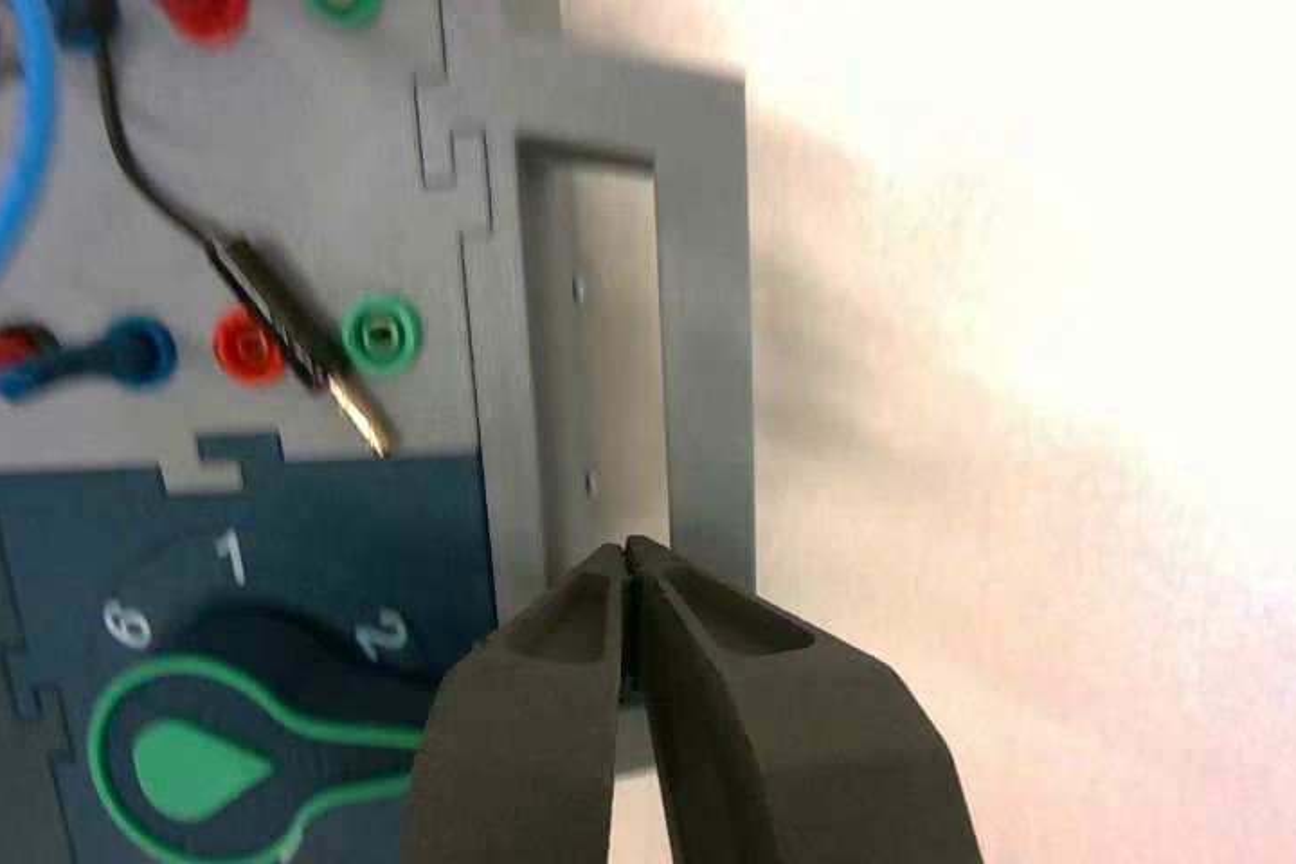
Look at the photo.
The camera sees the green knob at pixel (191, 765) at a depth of 13 cm.
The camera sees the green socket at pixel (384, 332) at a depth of 14 cm.
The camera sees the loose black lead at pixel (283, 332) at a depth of 13 cm.
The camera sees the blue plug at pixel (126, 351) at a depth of 14 cm.
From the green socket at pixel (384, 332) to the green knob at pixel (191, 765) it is 8 cm.
